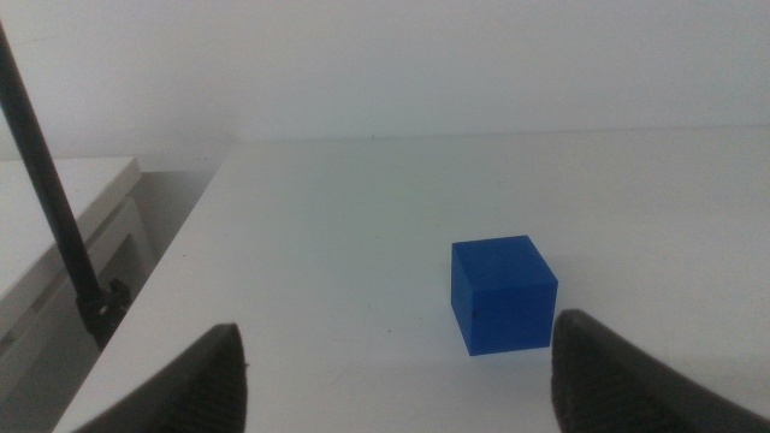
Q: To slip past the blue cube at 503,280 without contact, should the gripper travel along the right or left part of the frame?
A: left
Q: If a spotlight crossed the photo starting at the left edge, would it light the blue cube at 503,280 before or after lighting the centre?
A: after
